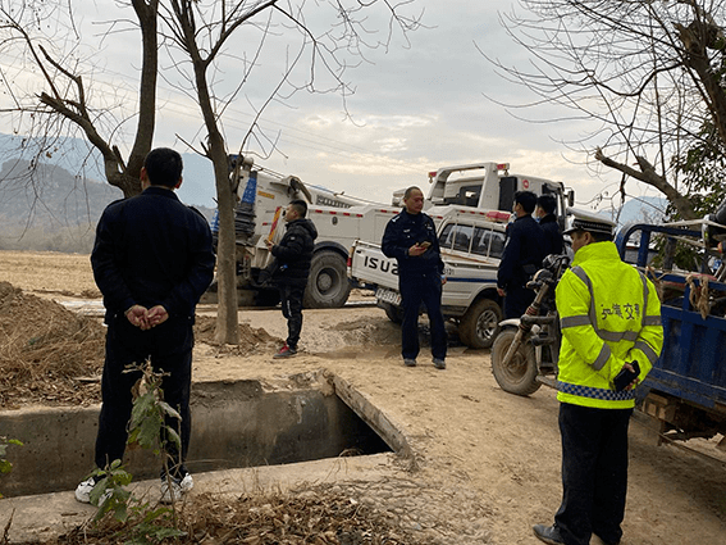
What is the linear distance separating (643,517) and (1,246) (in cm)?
5126

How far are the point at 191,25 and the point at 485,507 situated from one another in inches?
234

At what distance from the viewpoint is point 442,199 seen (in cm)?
1330

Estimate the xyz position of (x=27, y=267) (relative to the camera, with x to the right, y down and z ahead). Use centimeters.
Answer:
(-1045, -17, 1941)

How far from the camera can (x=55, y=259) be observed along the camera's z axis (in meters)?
23.9

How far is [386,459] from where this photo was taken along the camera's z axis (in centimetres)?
441

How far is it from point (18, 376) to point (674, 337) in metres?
5.39

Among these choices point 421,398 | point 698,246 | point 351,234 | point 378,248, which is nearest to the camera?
point 698,246

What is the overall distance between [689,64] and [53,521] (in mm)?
8063

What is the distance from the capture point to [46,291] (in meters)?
13.0

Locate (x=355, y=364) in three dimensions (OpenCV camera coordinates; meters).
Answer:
(-0.08, 1.04, 6.94)

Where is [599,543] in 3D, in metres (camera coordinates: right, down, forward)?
(1.38, 1.57, 3.56)

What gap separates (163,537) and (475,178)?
1079 cm

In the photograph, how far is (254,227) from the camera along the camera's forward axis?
1278 cm

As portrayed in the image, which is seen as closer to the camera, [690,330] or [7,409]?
[690,330]

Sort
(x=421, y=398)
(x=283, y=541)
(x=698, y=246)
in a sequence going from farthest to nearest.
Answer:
(x=421, y=398), (x=698, y=246), (x=283, y=541)

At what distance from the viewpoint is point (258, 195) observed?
42.2ft

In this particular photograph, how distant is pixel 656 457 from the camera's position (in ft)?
16.9

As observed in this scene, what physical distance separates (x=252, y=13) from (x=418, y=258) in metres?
3.36

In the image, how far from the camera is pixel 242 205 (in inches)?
505

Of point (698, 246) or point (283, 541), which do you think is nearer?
point (283, 541)

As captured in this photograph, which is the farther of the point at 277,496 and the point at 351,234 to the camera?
the point at 351,234

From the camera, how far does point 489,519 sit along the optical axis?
369cm
